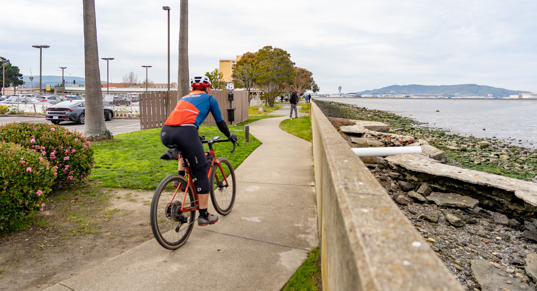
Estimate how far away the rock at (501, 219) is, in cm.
578.5
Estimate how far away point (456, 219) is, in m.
5.539
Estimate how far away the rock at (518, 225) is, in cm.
563.7
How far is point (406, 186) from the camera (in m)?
7.414
